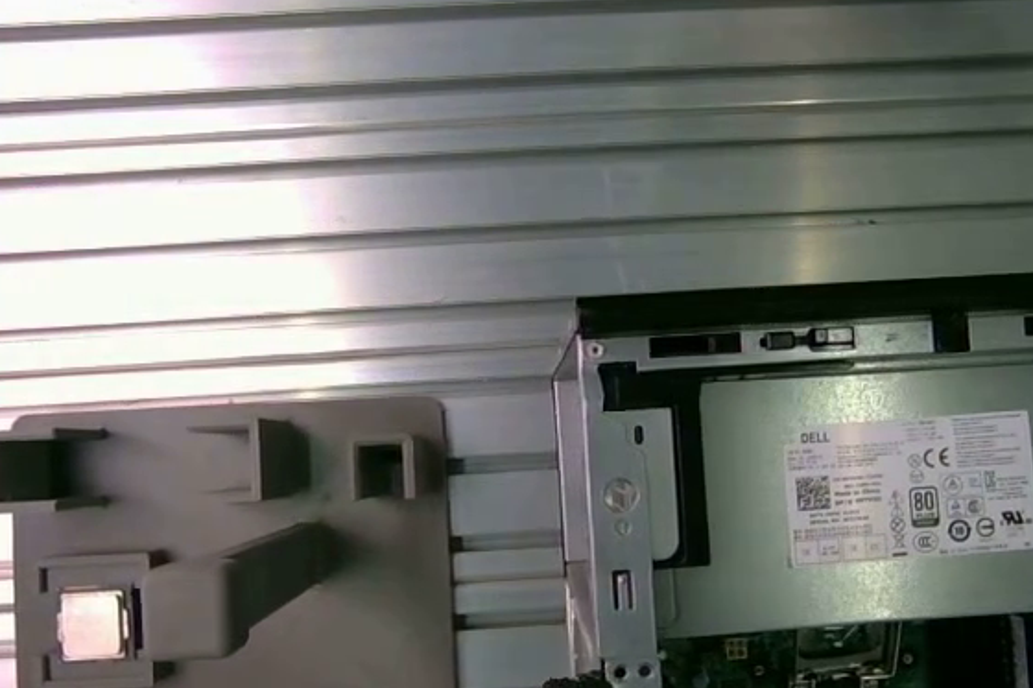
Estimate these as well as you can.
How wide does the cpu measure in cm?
3.4
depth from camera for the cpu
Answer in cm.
35.1
